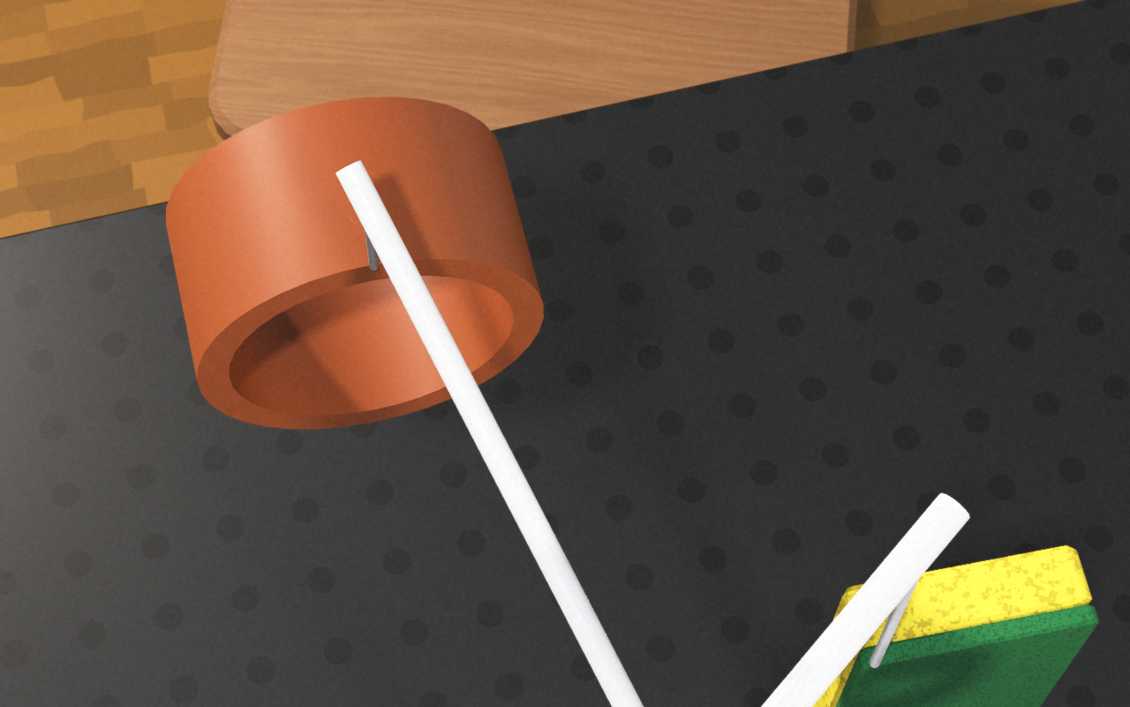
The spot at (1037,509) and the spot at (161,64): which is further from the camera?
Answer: the spot at (161,64)
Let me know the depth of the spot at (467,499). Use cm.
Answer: 93.9 cm
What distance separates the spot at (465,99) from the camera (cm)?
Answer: 156.5 cm
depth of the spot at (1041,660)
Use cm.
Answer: 68.5 cm
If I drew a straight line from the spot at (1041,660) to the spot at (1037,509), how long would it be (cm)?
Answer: 26.3 cm
